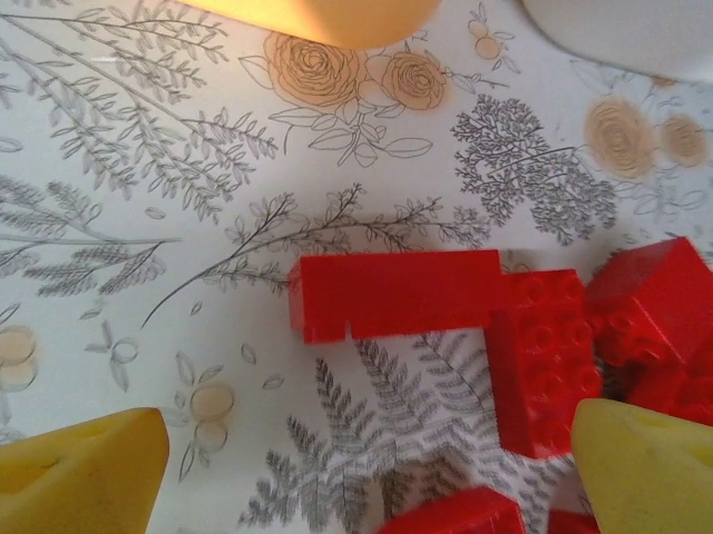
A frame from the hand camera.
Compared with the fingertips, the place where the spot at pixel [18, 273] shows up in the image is higher.
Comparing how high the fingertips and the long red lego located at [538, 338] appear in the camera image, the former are lower.
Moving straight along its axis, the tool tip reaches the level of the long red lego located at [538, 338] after 54mm.
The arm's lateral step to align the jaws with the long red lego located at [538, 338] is 59mm to the right.
